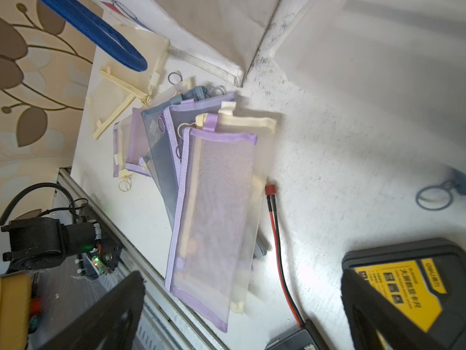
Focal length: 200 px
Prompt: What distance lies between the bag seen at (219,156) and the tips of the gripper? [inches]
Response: About 8 inches.

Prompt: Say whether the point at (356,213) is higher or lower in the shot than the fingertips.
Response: Higher.

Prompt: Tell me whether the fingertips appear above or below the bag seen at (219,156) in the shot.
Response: Below.

